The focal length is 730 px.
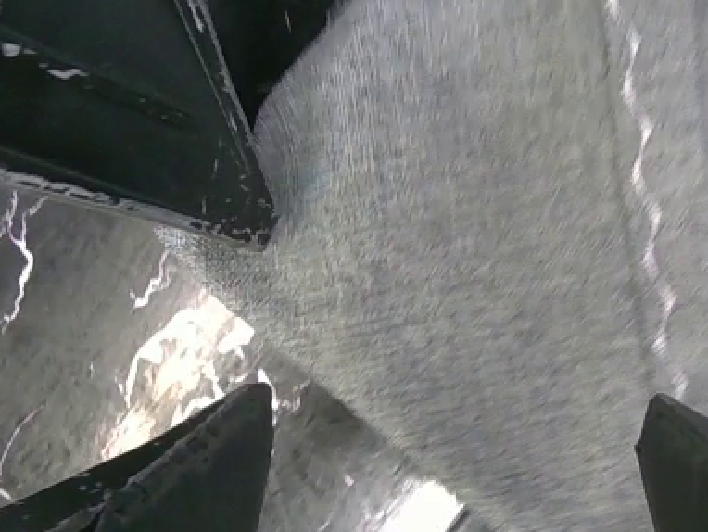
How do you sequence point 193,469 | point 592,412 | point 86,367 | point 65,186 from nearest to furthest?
point 193,469, point 65,186, point 592,412, point 86,367

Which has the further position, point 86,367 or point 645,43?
point 86,367

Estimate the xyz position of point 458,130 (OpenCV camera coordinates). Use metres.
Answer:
(0.030, -0.039, 0.209)

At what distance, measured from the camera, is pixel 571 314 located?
203 mm

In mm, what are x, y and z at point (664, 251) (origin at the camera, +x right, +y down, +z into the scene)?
(89, -5, 199)

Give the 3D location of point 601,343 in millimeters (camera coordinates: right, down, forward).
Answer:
(71, 22, 202)

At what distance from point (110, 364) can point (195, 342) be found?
2.8 centimetres

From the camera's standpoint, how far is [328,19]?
0.22 meters

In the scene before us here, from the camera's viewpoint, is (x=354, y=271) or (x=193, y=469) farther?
(x=354, y=271)

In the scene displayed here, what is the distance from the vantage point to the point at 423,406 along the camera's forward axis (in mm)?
208

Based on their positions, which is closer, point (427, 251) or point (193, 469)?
point (193, 469)

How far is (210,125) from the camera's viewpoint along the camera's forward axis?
0.567ft

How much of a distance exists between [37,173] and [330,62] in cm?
9.2

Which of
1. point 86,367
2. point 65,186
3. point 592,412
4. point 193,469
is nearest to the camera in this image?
point 193,469

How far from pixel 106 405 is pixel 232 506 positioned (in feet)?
0.40

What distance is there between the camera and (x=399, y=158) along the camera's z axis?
20.8cm

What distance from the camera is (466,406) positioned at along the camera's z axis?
0.675ft

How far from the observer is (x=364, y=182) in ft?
0.68

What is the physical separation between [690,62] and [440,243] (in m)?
0.09

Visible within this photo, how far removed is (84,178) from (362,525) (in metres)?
0.12

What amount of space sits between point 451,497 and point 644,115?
12.5 cm

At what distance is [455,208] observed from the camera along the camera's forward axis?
20.7cm

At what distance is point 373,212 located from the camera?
207 millimetres
